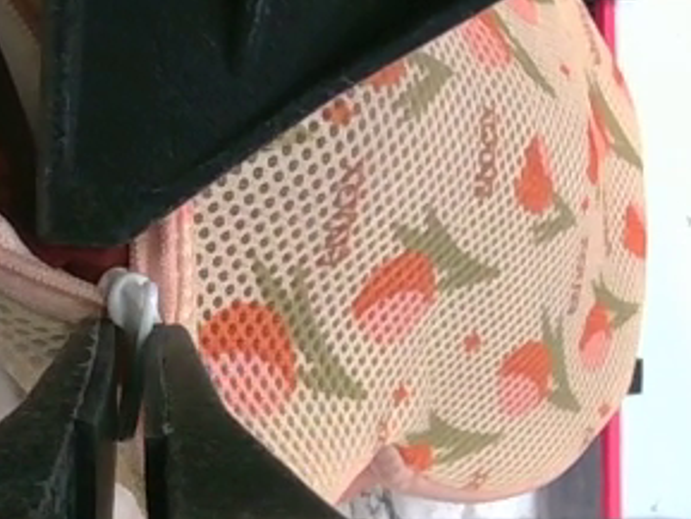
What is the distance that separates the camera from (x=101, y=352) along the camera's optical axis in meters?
0.126

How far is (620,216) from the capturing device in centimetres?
30.1

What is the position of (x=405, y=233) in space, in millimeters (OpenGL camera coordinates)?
(11, 5, -214)

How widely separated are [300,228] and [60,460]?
0.104 meters

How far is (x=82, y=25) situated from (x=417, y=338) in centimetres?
13.0

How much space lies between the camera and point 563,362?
285 millimetres

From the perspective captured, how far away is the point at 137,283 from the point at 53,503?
6.5 cm

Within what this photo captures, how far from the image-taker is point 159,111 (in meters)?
0.124

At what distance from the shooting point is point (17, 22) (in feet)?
0.479

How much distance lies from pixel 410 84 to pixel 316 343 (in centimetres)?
5.2

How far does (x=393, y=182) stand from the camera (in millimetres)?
206

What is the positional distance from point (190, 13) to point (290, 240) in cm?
7.7

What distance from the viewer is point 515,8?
0.810 ft

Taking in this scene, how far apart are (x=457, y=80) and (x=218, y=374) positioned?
0.081 meters

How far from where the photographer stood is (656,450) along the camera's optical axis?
0.419 m

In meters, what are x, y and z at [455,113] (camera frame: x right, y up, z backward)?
(0.022, 0.030, -0.218)

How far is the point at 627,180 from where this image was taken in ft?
0.995

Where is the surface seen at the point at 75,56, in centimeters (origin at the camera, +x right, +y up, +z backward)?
(-3.1, 2.3, -11.5)
